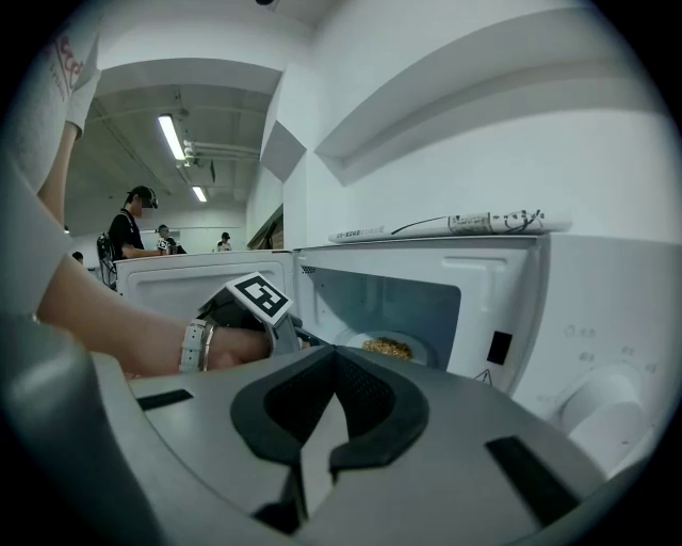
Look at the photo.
distance camera to point column 418, row 196 - 44 centimetres.
farther of point column 217, row 176 and the plate at column 385, row 349 - Point column 217, row 176.
deeper of point column 201, row 247 and point column 307, row 284 - Point column 201, row 247.
measured distance point column 307, row 284 to point column 358, row 203 - 48 centimetres.
nearer of point column 277, row 207 and point column 358, row 203 - Point column 358, row 203.
